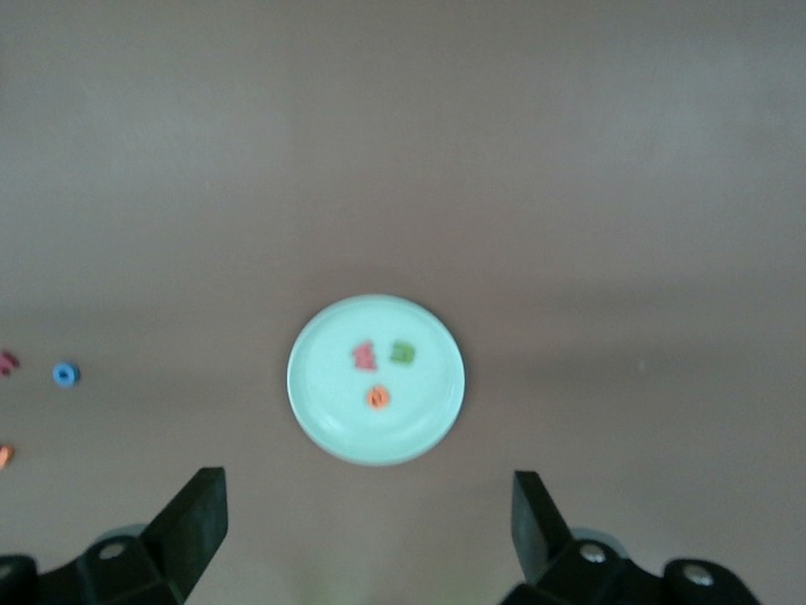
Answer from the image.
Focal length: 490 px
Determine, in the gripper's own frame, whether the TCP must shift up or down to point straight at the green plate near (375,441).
Down.
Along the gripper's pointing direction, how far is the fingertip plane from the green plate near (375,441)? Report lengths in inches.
Roughly 15.9 inches.
